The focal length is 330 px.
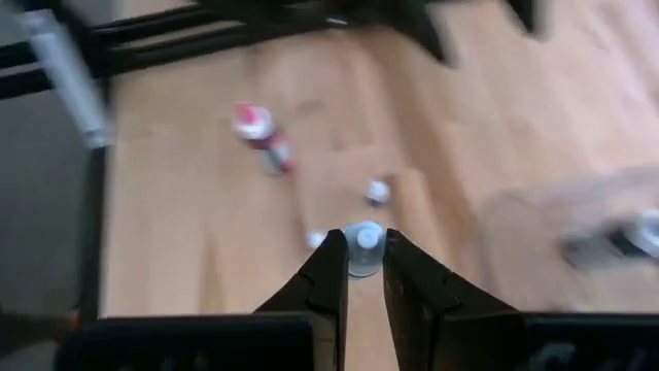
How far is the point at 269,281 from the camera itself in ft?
1.11

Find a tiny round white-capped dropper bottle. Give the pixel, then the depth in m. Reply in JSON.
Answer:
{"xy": [363, 245], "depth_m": 0.098}

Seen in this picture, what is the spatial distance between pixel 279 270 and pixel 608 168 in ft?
1.17

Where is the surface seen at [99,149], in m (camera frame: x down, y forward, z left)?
(-0.044, 0.409, 0.292)

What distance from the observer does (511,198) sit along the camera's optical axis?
344 mm

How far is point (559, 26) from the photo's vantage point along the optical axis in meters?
0.41

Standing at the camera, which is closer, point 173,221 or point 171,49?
point 173,221

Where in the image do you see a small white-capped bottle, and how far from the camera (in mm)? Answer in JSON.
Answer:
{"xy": [378, 191], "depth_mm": 318}

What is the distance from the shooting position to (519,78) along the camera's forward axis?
1.272ft

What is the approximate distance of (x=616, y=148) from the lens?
13.79 inches

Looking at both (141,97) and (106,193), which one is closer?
(106,193)

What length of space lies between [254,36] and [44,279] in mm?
371

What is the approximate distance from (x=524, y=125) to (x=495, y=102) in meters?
0.04

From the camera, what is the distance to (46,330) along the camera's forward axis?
340mm

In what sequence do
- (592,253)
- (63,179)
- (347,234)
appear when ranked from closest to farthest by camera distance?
(347,234) < (592,253) < (63,179)

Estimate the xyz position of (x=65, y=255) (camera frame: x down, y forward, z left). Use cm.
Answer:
(7.7, 36.7, 30.0)

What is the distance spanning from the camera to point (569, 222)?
331 mm

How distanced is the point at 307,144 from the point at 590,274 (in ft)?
1.03

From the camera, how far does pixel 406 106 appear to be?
1.278 ft
